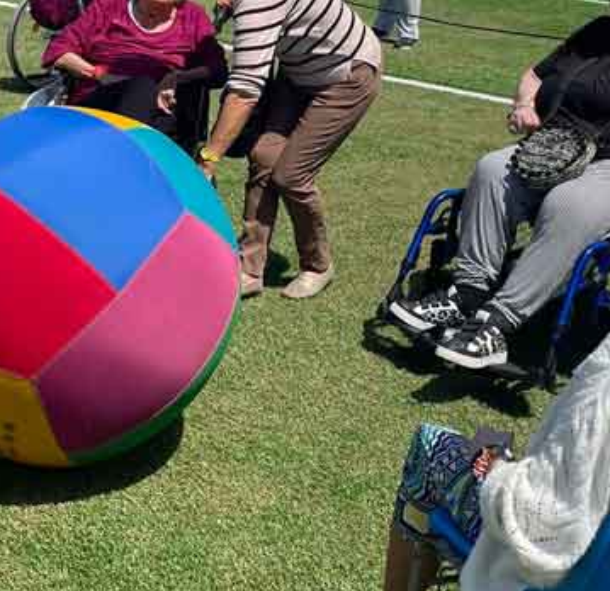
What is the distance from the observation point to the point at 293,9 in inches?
219

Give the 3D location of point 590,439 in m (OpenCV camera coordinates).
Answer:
(0.52, 0.26, 2.49)

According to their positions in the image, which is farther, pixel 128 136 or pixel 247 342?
pixel 247 342

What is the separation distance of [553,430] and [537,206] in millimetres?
2985

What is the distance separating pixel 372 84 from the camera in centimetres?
597

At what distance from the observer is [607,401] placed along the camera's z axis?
249 cm

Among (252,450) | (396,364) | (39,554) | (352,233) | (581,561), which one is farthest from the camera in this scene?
(352,233)

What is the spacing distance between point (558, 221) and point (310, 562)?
192 cm

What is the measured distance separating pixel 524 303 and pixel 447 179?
10.3 ft

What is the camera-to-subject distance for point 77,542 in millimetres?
3963

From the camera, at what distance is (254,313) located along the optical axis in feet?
19.3

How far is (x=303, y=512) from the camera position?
429cm

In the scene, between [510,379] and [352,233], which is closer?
[510,379]

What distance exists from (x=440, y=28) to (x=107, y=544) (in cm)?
1121

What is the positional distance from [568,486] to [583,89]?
11.4ft

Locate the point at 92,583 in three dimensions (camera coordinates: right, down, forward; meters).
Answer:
(-0.59, 0.79, 3.76)

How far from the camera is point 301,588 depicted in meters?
3.88

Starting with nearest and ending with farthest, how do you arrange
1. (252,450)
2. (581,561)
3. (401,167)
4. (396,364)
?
1. (581,561)
2. (252,450)
3. (396,364)
4. (401,167)

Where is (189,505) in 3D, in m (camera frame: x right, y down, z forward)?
(-0.36, 0.65, 4.24)

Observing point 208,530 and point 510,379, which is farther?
point 510,379

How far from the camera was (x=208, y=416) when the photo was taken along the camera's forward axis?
4865mm

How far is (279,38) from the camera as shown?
5634mm

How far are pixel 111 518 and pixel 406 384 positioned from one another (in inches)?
62.6
